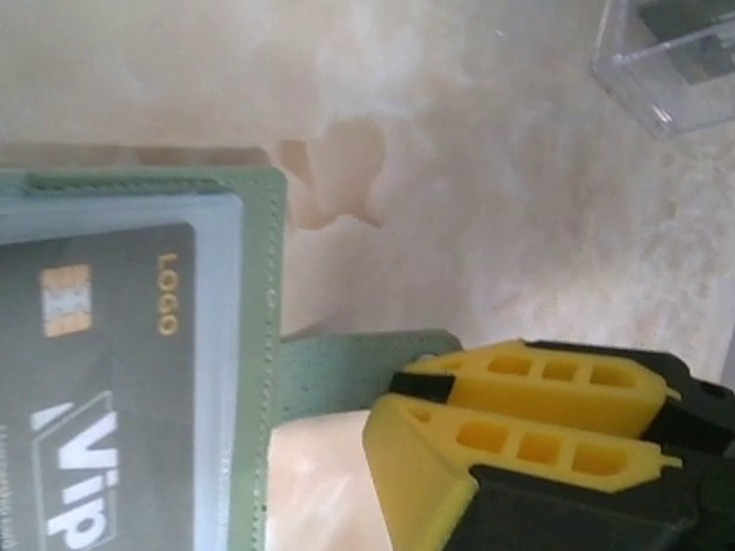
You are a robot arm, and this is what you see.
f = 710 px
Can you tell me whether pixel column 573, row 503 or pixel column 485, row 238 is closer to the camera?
Pixel column 573, row 503
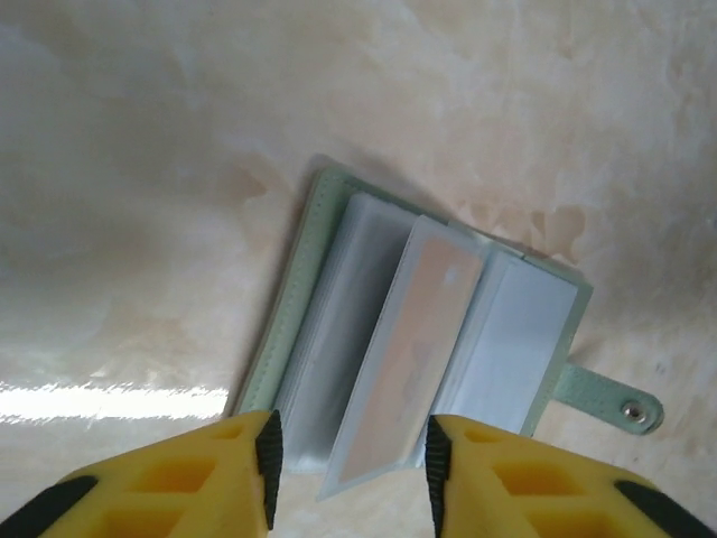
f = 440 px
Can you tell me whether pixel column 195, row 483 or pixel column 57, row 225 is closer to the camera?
Pixel column 195, row 483
